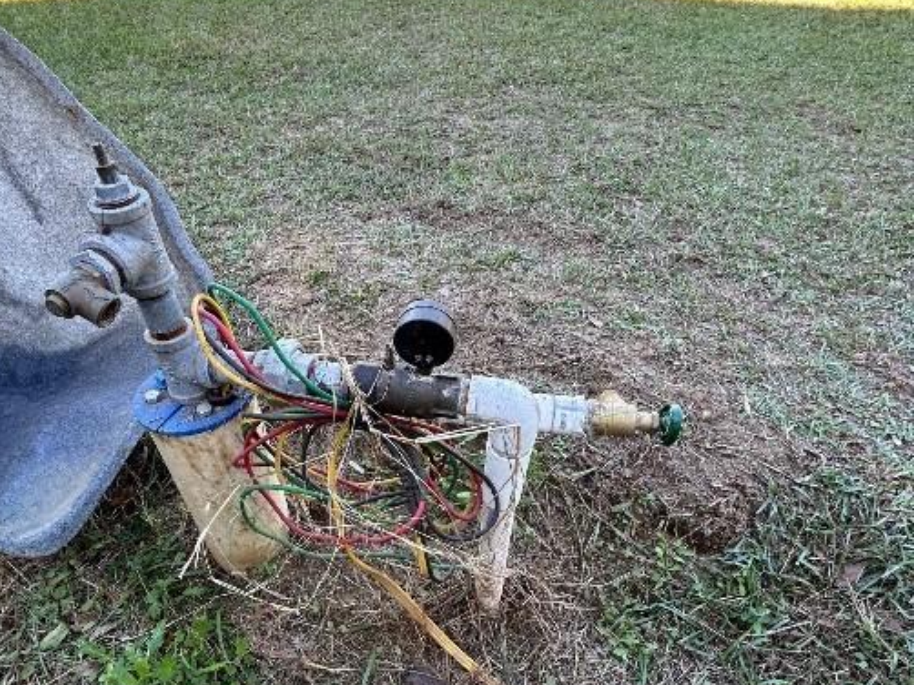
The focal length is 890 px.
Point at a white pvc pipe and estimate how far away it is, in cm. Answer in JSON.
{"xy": [501, 470], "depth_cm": 89.8}
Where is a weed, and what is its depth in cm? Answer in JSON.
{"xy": [170, 684], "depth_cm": 100.1}
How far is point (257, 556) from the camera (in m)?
1.09
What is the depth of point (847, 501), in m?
1.14
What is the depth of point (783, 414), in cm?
129.1
